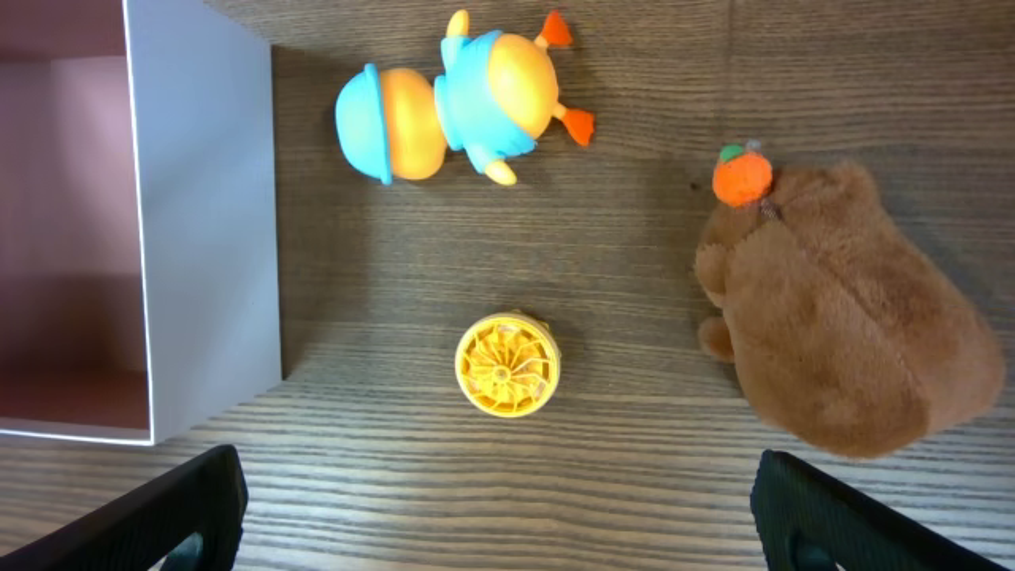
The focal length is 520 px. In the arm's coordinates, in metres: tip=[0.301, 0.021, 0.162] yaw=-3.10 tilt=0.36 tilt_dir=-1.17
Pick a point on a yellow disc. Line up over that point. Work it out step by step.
Yellow disc: pixel (509, 354)
Going straight down, the gripper lands at: (547, 327)
Error right in the image: about -0.018 m
Error up in the image: about -0.013 m
Image right, in the arm's axes = (cos(yaw), sin(yaw)) = (cos(-3.10), sin(-3.10)) = (-0.999, -0.042)
Image up, in the arm's axes = (-sin(yaw), cos(yaw)) = (0.042, -0.999)
Move = error right * image right + error up * image up = -0.018 * (-0.999, -0.042) + (-0.013) * (0.042, -0.999) = (0.017, 0.014) m
Goal = tip + move = (0.301, 0.021) + (0.017, 0.014) = (0.318, 0.035) m
Length of the move = sqrt(0.017^2 + 0.014^2) = 0.022 m
Lined up already (within 0.02 m)? 0.022 >= 0.02, so no
